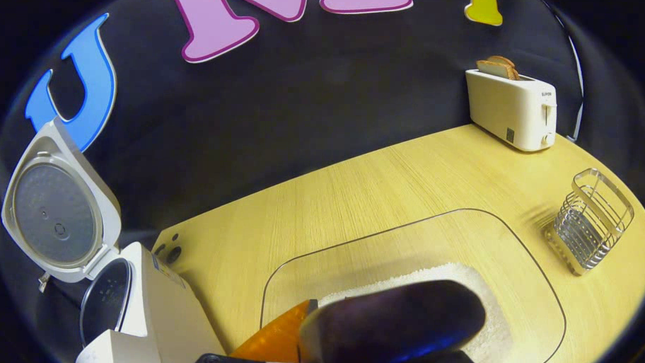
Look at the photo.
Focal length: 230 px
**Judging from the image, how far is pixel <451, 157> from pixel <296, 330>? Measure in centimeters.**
44.5 cm.

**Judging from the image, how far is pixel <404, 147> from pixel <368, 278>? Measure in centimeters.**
35.6 cm.

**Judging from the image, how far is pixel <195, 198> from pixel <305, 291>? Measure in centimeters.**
37.6 cm.

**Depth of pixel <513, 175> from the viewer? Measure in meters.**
0.308 m.

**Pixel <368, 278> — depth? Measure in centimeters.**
25.7 cm.

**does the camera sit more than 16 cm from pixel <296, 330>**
No.

